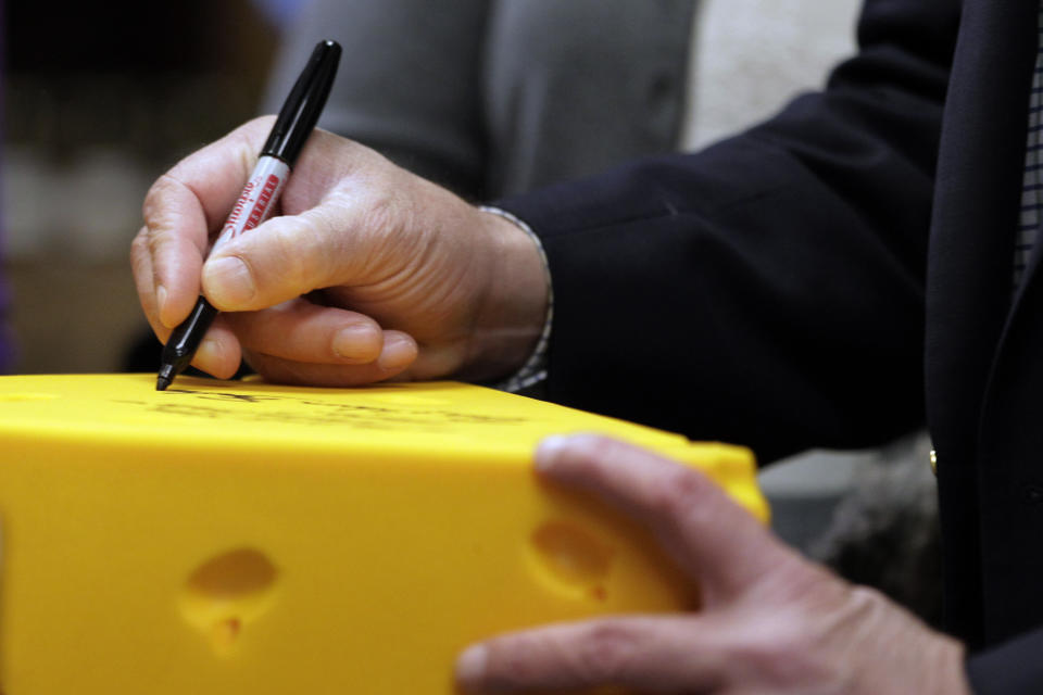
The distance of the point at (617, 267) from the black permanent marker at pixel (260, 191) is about 13.2 centimeters.
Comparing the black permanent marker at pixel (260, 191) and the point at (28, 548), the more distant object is the black permanent marker at pixel (260, 191).
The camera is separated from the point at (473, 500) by 37.0 centimeters.
